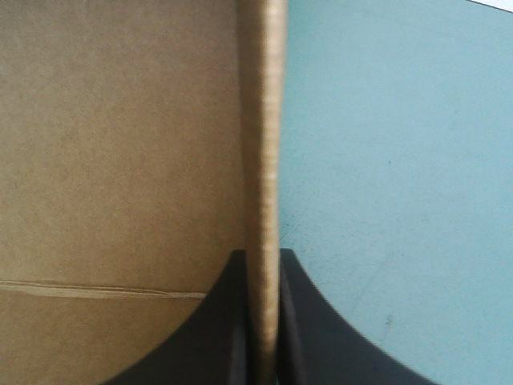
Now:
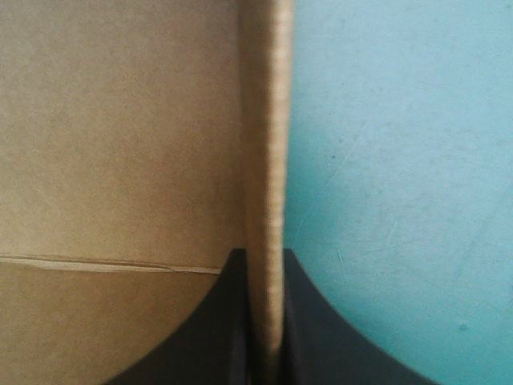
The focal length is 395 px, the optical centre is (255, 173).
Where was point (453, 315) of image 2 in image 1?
hidden
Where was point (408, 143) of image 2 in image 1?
[335, 224]
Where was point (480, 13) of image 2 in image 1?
[377, 164]
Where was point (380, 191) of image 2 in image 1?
[316, 248]
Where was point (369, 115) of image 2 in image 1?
[315, 205]
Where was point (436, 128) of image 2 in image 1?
[351, 219]
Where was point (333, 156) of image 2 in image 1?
[292, 224]
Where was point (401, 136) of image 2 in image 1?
[331, 220]
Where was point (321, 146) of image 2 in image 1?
[286, 217]
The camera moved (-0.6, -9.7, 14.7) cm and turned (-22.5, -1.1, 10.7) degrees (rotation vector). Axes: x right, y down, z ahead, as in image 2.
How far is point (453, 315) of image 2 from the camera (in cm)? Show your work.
Same point in image 1: hidden, so can't triangulate
Depth: about 22.1 cm
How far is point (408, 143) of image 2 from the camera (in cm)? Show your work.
Same point in image 1: (335, 224)
Lens distortion: small
With the camera's turn undone = (335, 224) rotated by (22.5, 1.1, -10.7) degrees = (339, 49)
Shift in y = 49 - 143 = -94 px
Pixels from centre = 49 - 173 = -124 px
Depth = (focal length * move down - pixels from centre * move ahead) / shift = (395 * (-9.7) - (-124) * 14.7) / (-94) = (-3831.5 - (-1822.8)) / (-94) = -2008.7 / (-94) = 21.4 cm
